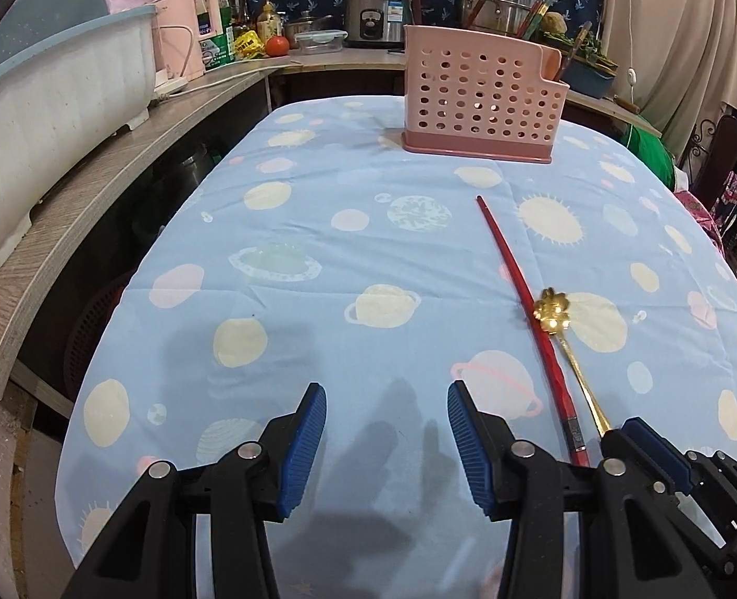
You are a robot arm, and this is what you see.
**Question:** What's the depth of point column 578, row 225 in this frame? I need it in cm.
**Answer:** 24.2

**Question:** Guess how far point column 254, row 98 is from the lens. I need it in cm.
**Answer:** 59.8

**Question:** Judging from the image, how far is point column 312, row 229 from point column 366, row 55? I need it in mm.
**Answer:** 734

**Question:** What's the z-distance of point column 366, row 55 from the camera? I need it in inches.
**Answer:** 26.4

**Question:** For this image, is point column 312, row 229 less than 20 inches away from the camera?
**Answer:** Yep.

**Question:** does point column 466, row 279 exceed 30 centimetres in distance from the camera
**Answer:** Nope.

